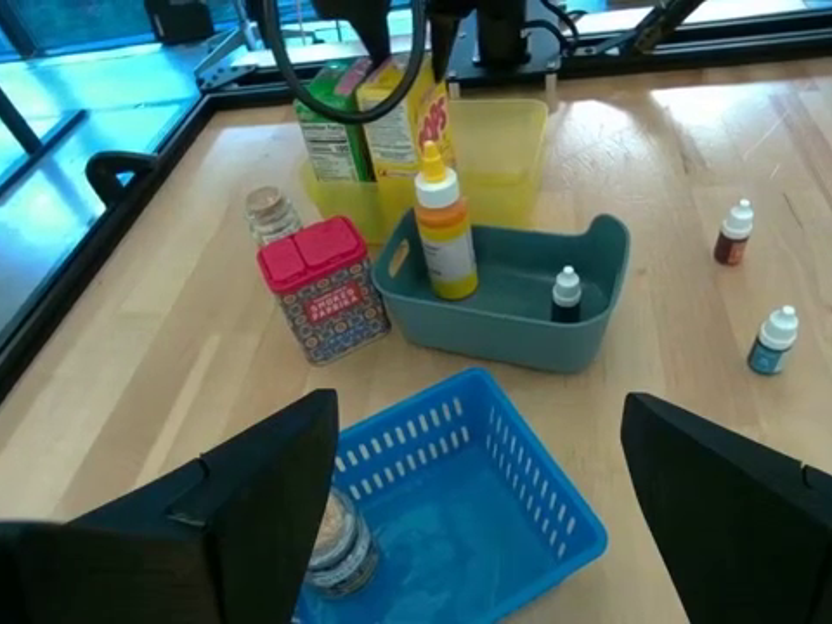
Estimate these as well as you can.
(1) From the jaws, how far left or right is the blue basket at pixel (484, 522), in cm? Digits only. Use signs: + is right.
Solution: 2.0
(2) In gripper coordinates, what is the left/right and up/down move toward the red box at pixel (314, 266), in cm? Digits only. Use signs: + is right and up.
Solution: [-8.0, -3.3]
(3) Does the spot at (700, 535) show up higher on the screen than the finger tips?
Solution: no
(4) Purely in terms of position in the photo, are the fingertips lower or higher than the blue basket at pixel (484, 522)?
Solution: higher
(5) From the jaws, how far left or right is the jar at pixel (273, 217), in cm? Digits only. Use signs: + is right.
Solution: -13.3
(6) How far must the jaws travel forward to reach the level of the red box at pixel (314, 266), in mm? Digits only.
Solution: 238
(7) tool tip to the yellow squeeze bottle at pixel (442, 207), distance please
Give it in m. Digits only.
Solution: 0.264
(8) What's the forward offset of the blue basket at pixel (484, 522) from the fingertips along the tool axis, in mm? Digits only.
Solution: 148
